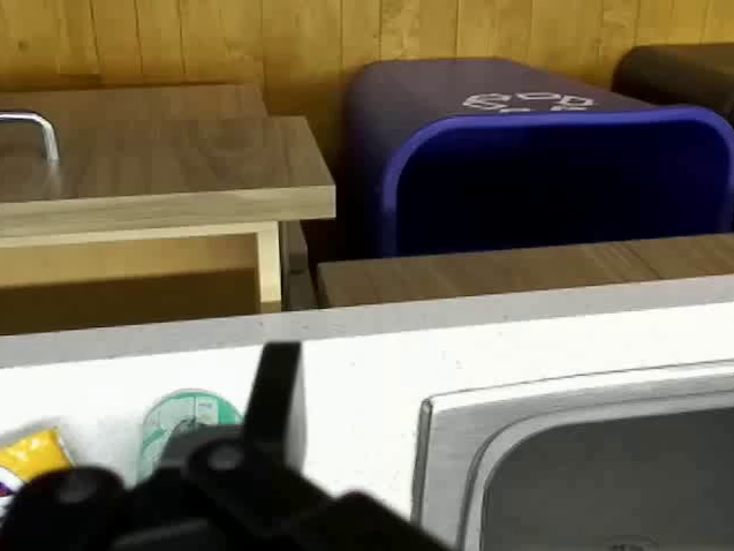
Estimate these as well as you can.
### Check whether the distance from the camera to point x=588, y=406 is below 36cm.
No

### Using depth, how far is point x=121, y=282 from point x=99, y=43 (cm)? Roughly is fine.
~67cm

### Looking from the camera, how much further away is point x=99, y=43 than point x=42, y=445 (cm)? Roughly is fine.
~70cm

